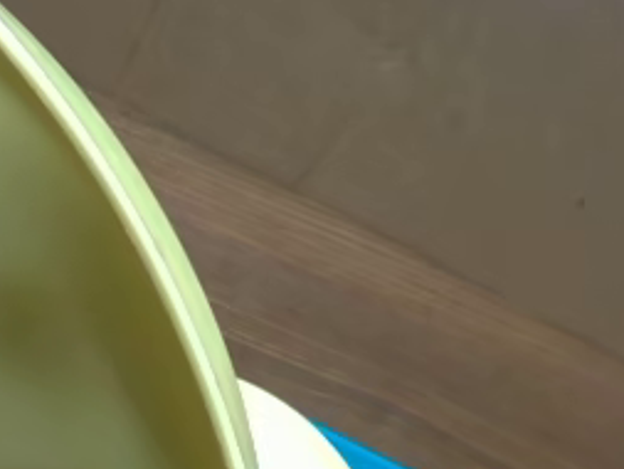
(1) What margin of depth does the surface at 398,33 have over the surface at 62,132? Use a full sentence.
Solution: Seen from the camera, the surface at 398,33 lies further off than the surface at 62,132 by about 0.42 metres.
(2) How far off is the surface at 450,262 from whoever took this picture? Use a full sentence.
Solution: Seen from the camera, the surface at 450,262 lies at a depth of 0.62 metres.
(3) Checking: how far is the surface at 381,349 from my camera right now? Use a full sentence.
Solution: Seen from the camera, the surface at 381,349 lies at a depth of 0.52 metres.
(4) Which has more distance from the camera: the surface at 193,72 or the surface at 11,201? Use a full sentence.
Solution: Measured from the camera, the farther of the surface at 11,201 and the surface at 193,72 is the surface at 193,72.
